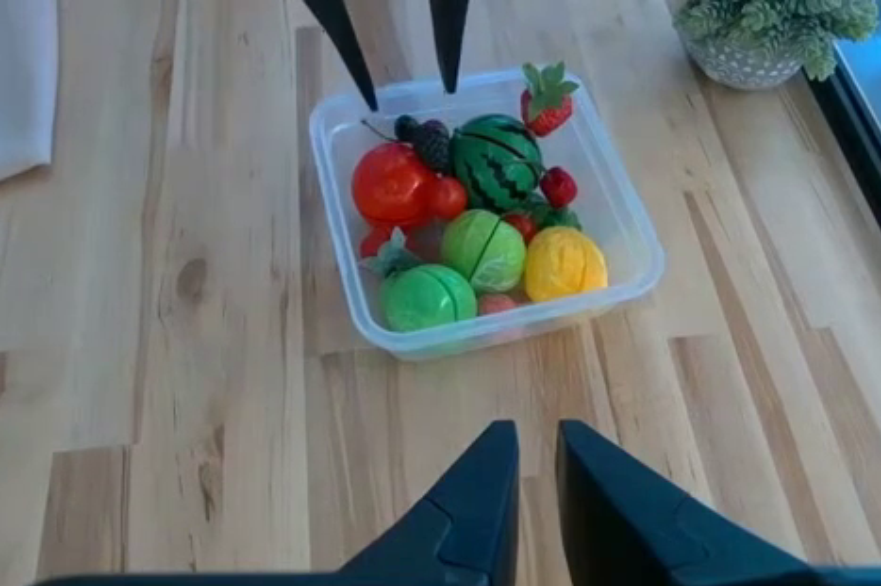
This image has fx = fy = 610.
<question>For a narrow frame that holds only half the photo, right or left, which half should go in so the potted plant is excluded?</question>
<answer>left</answer>
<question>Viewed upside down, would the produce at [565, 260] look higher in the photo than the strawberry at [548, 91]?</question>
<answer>yes</answer>
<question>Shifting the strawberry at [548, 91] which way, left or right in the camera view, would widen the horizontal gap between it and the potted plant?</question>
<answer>left</answer>
